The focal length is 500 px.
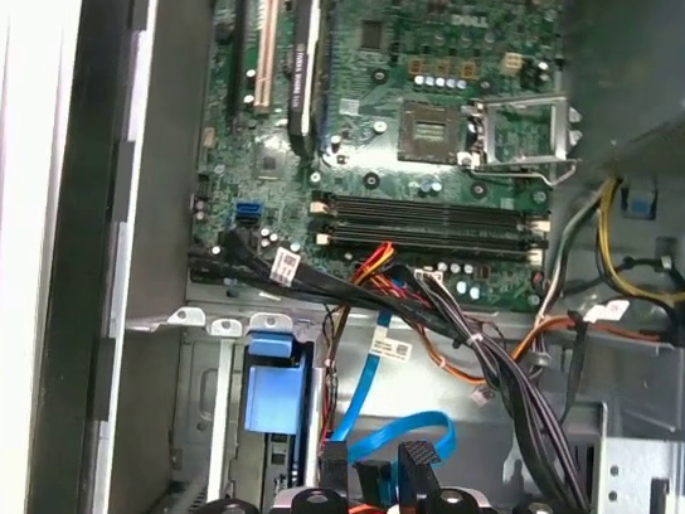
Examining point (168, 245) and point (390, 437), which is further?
point (168, 245)

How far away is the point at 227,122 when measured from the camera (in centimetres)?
35.2

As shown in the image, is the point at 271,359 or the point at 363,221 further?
the point at 363,221

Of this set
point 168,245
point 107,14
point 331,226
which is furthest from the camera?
point 331,226

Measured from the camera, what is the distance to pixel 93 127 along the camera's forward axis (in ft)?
0.622

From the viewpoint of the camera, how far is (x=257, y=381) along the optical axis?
0.201 meters

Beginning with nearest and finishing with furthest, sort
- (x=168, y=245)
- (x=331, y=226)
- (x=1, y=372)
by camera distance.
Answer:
(x=168, y=245) → (x=331, y=226) → (x=1, y=372)

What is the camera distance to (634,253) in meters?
0.360

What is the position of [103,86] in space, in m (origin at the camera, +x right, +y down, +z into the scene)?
(-0.091, -0.065, 0.191)

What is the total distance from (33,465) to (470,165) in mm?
301

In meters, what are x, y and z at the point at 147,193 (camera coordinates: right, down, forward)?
(-0.090, -0.029, 0.232)

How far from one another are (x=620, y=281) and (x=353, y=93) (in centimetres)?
21.8

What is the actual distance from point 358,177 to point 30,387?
28.0cm

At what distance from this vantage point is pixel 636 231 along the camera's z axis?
0.361 meters

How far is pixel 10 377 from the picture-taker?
0.356 meters

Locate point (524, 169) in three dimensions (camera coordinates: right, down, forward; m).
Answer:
(0.125, -0.060, 0.343)

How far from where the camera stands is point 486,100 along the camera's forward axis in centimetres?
34.8

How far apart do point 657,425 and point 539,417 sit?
0.192 feet

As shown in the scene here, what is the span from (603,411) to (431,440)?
13.0cm

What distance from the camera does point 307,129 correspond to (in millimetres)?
287

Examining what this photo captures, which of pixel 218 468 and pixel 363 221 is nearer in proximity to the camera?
pixel 218 468

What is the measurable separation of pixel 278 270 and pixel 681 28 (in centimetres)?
22.9

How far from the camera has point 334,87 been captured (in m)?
0.357
